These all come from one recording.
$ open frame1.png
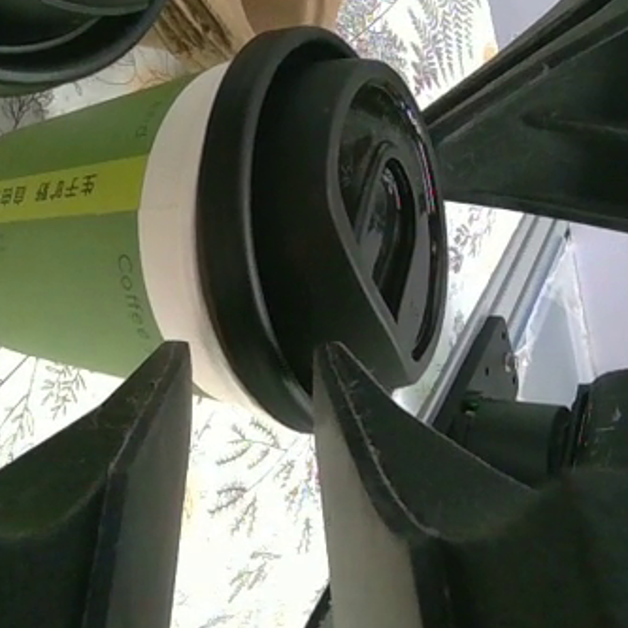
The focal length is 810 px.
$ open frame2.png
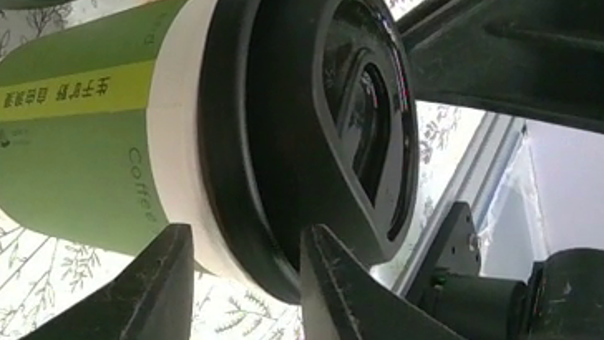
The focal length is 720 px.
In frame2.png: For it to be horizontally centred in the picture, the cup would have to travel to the right.
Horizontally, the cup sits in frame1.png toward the left.
